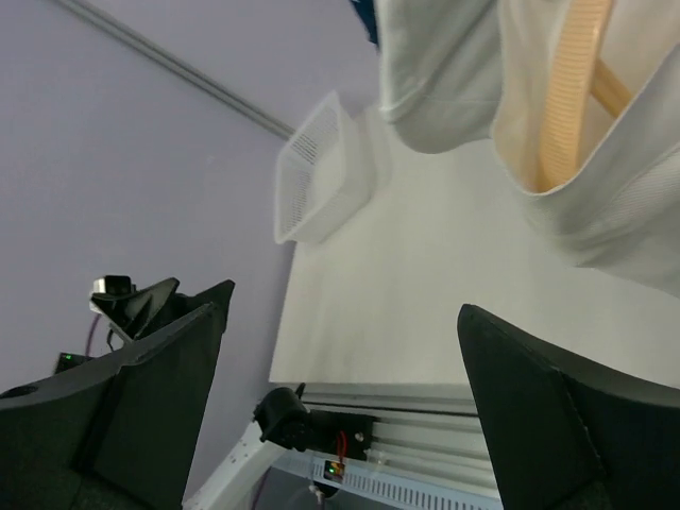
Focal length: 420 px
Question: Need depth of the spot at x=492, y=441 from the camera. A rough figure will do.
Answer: Approximately 5 inches.

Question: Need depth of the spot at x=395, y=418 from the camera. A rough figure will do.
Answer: Approximately 25 inches.

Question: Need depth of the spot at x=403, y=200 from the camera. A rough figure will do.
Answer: Approximately 32 inches.

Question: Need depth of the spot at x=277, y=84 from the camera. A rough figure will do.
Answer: Approximately 41 inches.

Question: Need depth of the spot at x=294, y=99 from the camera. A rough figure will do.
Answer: Approximately 43 inches.

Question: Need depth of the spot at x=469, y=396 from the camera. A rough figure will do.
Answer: Approximately 22 inches.

